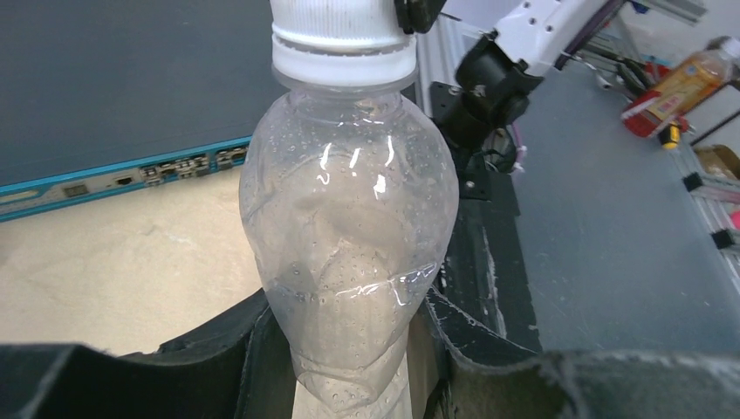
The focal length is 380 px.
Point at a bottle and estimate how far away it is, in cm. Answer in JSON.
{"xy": [702, 73], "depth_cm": 59.5}
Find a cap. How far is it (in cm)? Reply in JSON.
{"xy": [343, 47], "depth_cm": 6.9}
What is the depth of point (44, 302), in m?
0.287
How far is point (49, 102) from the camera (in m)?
0.320
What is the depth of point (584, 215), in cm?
54.1
